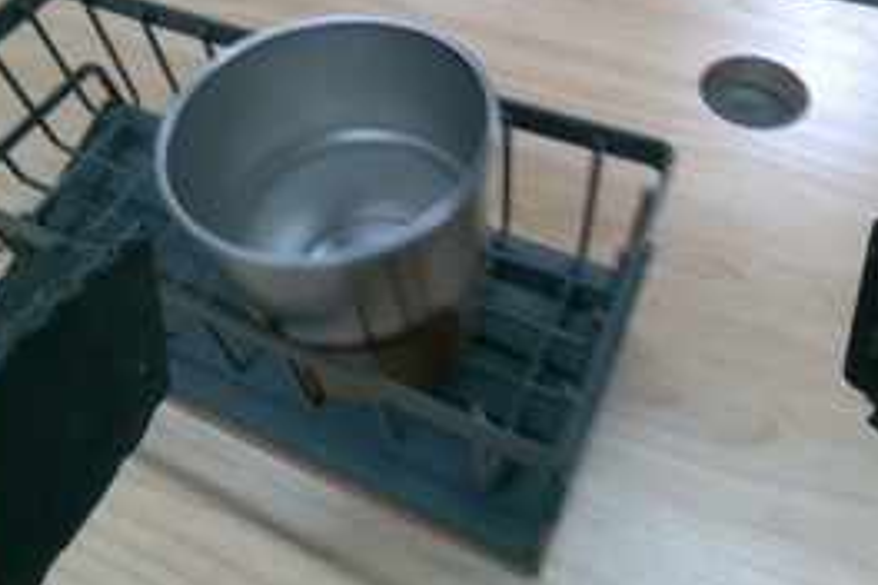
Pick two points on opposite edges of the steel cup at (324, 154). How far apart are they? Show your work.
Real size ~ 9.0 cm
Endpoints: (298, 339), (345, 14)
Apparent size = sqrt((345 - 298)**2 + (339 - 14)**2) = 328 px
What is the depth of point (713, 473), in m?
0.237
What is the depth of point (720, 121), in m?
0.332
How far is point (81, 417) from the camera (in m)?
0.070
